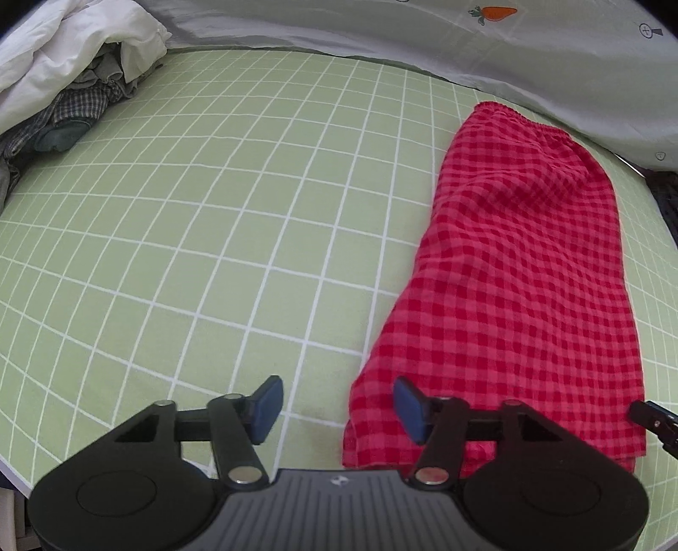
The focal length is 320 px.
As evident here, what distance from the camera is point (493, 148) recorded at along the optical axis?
0.249 meters

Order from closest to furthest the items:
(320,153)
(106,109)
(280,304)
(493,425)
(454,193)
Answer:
(493,425), (280,304), (454,193), (320,153), (106,109)

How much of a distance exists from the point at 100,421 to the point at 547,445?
0.243m

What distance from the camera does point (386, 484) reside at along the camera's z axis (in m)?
0.057

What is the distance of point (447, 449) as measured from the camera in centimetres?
6.8

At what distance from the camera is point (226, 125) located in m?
0.288

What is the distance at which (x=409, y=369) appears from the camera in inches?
6.64

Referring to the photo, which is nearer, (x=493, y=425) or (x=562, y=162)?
(x=493, y=425)

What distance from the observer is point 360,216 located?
245 mm

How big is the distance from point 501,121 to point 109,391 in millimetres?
429

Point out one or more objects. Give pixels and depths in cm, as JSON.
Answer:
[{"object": "red checked garment", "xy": [521, 276], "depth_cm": 21.4}, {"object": "green grid sheet", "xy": [212, 211], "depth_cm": 23.6}]

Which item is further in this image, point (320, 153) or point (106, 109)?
point (106, 109)

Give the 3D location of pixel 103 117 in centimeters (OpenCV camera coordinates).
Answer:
(-35.1, -28.2, 30.4)

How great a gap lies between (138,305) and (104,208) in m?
0.129

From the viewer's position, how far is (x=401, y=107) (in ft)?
1.082

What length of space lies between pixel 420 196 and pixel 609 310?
0.216m

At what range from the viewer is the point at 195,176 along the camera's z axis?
0.253 meters

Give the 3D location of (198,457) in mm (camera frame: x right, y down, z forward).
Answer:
(-85, 91, 162)
